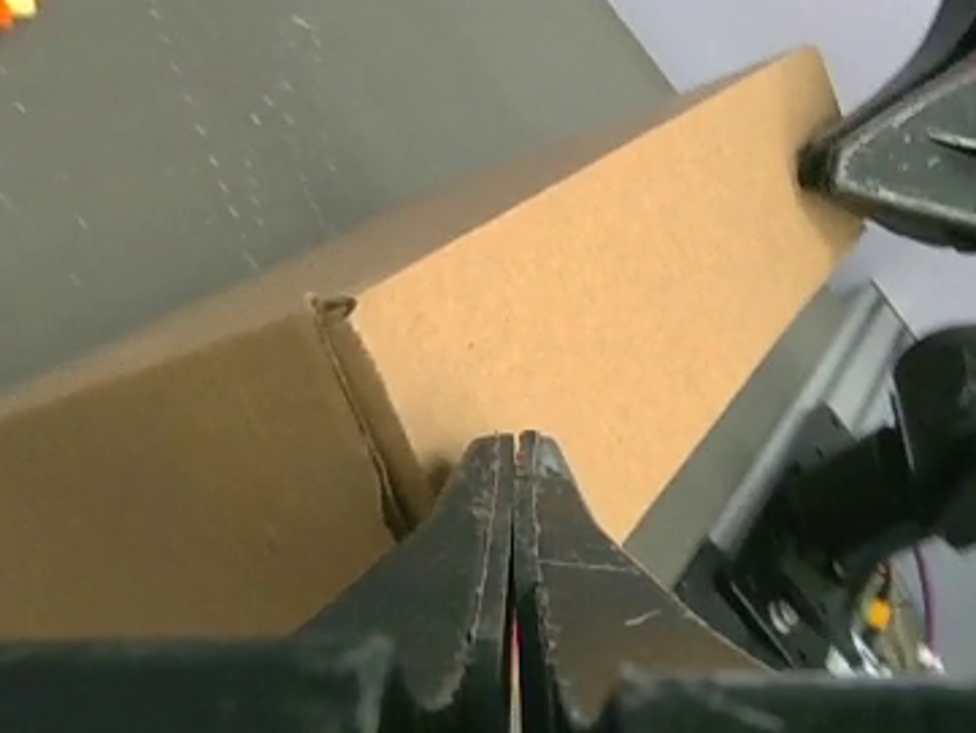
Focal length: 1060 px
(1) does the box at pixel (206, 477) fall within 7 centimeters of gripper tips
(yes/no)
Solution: yes
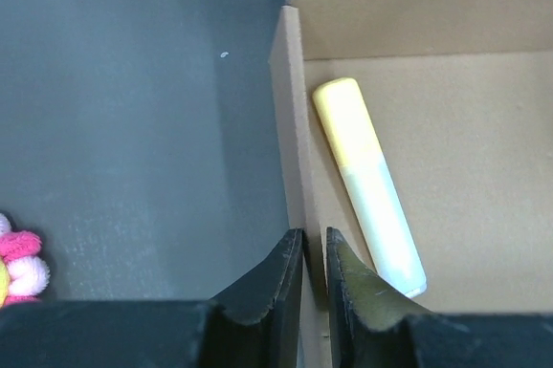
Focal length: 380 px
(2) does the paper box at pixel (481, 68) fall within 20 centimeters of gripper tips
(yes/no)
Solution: yes
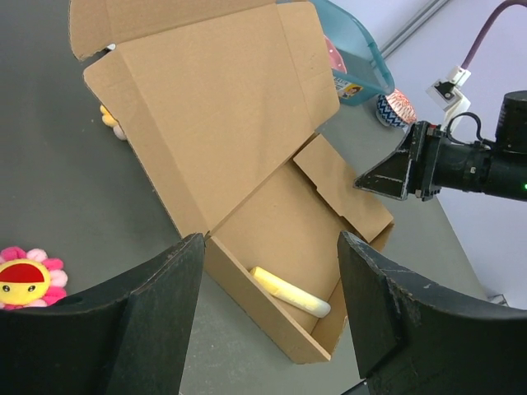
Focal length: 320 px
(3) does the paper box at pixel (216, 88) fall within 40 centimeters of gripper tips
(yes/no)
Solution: yes
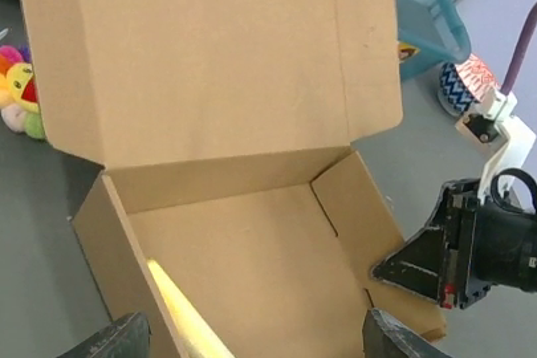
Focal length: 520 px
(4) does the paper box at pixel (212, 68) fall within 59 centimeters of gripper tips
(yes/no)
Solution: yes
